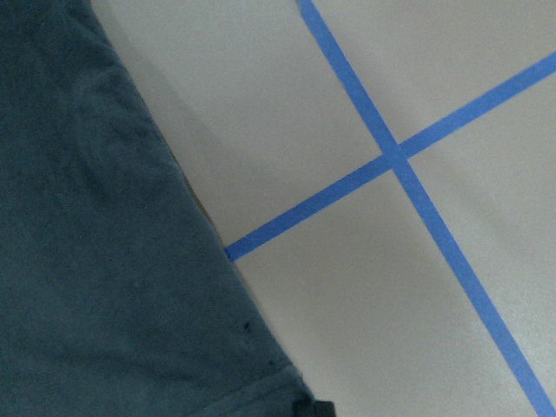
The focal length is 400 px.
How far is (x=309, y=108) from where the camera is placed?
9.52 inches

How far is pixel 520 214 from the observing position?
0.230m

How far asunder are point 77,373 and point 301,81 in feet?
0.711

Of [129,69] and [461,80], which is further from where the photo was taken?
[129,69]

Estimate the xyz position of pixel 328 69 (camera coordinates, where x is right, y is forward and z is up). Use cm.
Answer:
(3.0, 24.1, 8.2)

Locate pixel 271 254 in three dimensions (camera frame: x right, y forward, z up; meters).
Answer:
(-0.005, 0.244, -0.029)

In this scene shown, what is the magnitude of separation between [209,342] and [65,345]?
3.46 inches

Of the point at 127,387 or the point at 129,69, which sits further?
the point at 129,69

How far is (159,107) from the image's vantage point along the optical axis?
0.251 meters

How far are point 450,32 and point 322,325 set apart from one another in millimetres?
188

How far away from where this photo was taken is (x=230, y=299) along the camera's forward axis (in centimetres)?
22.6

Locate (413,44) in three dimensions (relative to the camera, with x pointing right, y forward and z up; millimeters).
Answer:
(79, 236, 96)

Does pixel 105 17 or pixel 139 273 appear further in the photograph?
pixel 105 17

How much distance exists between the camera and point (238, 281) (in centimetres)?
23.0

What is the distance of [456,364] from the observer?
0.766ft

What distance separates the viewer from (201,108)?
0.248m

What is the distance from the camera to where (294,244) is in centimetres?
24.3

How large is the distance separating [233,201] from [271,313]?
0.072 m

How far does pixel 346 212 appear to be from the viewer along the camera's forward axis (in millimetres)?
240

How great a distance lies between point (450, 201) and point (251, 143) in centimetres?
12.2

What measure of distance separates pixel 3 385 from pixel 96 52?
0.206 m
